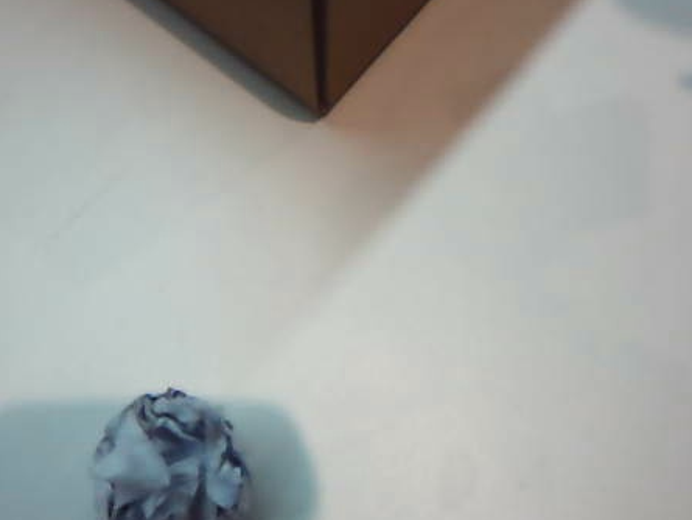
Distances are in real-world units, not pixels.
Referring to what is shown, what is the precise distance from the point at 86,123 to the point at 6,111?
0.070 ft

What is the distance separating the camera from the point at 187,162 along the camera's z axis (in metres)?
0.181

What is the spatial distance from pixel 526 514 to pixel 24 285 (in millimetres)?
130

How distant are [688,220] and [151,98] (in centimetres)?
14.0

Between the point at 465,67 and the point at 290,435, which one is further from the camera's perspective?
the point at 465,67

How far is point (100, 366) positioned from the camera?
165 mm

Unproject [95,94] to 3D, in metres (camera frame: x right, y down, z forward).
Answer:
(-0.066, -0.044, 0.186)

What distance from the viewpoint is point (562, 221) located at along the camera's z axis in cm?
18.0

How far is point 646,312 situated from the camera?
174 mm

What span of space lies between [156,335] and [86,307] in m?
0.019

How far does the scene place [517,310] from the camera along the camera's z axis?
173 mm

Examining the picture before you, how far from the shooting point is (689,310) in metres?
0.174

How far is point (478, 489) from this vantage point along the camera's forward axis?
16.0 cm

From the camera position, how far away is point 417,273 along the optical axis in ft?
0.572

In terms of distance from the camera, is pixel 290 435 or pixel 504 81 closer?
pixel 290 435

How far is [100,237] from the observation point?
174 millimetres

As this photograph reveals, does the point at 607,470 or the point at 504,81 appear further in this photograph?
the point at 504,81

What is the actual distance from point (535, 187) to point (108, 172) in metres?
0.109

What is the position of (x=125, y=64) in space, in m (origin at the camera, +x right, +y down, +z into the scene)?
(-0.059, -0.052, 0.189)

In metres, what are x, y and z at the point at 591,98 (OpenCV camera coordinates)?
(0.064, -0.042, 0.190)
